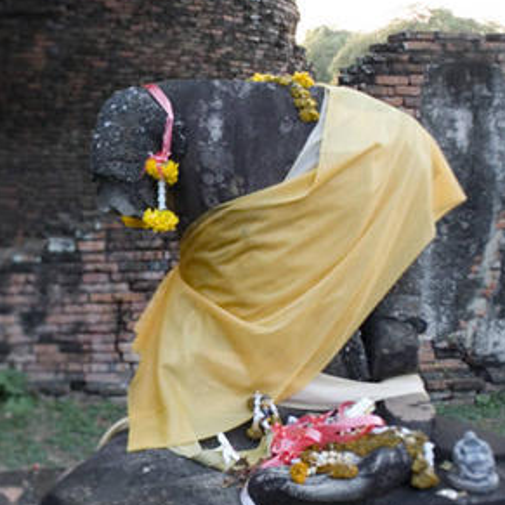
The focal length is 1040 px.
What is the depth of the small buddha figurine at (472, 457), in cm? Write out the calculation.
Endpoints: (472, 431), (472, 492)
Actual span: about 16.1 cm
Span in pixels = 492 - 431 = 61 px
Depth = focal length * actual span / span in pixels = 1040 * 16.1 / 61 = 274.5 cm
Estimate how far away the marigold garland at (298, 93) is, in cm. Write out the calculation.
Endpoints: (255, 72), (317, 121)
Actual span: about 20.0 cm
Span in pixels = sqrt((317 - 255)^2 + (121 - 72)^2) = 79 px
Depth = focal length * actual span / span in pixels = 1040 * 20.0 / 79 = 263.3 cm
